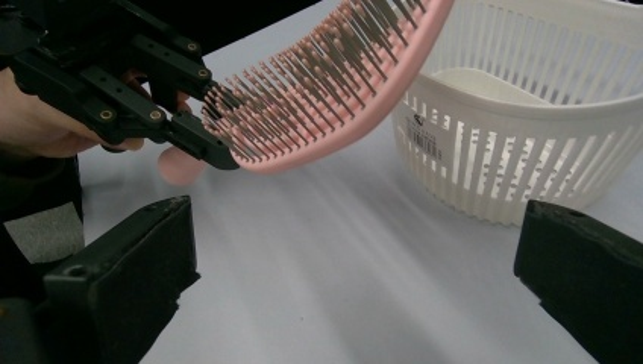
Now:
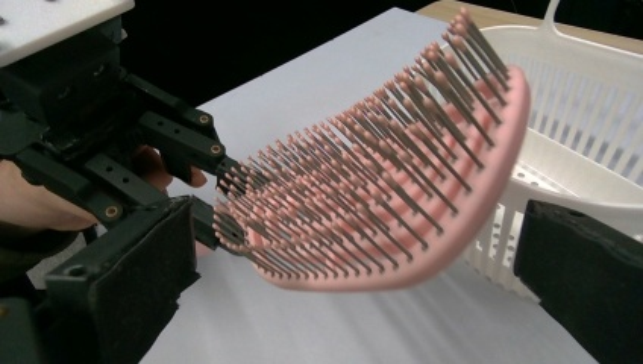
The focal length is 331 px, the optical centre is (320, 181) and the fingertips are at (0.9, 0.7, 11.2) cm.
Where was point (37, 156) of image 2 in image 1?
[34, 59]
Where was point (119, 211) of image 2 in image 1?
[113, 115]
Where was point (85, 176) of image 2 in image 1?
[81, 81]
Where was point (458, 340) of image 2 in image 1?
[421, 255]
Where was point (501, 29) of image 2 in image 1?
out of view
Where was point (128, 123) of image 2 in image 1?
[120, 43]
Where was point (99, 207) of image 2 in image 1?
[94, 109]
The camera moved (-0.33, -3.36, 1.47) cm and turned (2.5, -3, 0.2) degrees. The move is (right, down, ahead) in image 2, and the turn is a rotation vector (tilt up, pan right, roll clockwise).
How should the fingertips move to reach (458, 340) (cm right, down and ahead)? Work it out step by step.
Same point in image 1: (421, 255)
Lens distortion: small
Without the rotation = (421, 255) rotated by (-2.5, 3, -0.2) degrees = (442, 271)
Shift in y = 271 - 340 = -69 px
Pixels from centre = 271 - 181 = 90 px
Depth = (focal length × move down - pixels from centre × move ahead) / shift = (331 × (-3.36) - 90 × 1.47) / (-69) = (-1112.16 - 132.3) / (-69) = -1244.46 / (-69) = 18.0 cm
Right of the camera = (x - centre x) × depth / focal length = (458 - 320) × 18.0 / 331 = 7.5 cm
Down from the camera = (y - centre y) × depth / focal length = (340 - 181) × 18.0 / 331 = 8.6 cm
From the fingertips = (right, down, depth) - fingertips = (7.5, 8.6, 18.0) - (0.9, 0.7, 11.2) = (6.6, 7.9, 6.8) cm
Between the fingers? no
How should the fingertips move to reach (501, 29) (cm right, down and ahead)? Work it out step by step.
Same point in image 1: out of view, so can't triangulate
Depth by eye ≈ 21.6 cm
Right of the camera = (x - centre x) × depth / focal length = (501 - 320) × 21.6 / 331 = 11.8 cm
Down from the camera = (y - centre y) × depth / focal length = (29 - 181) × 21.6 / 331 = -9.9 cm
From the fingertips = (right, down, depth) - fingertips = (11.8, -9.9, 21.6) - (0.9, 0.7, 11.2) = (10.9, -10.6, 10.4) cm
Between the fingers? no
